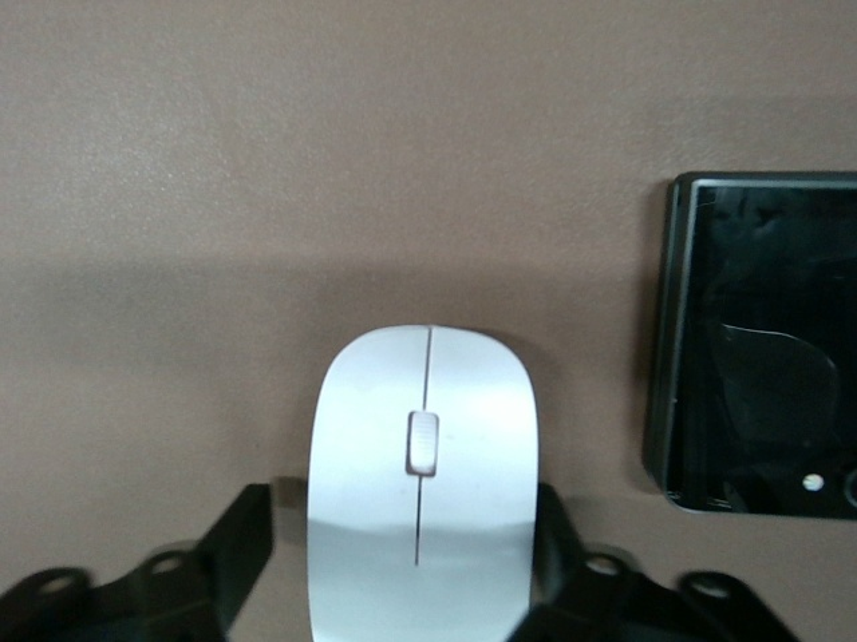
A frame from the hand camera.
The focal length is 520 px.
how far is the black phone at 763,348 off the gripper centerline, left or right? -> Right 8.7 cm
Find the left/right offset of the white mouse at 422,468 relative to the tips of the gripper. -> Right 0.8 cm
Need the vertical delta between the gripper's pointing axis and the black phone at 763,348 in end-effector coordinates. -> Up 6.1 cm
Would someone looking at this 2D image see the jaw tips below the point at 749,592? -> No
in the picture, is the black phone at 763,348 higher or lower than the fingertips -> Higher
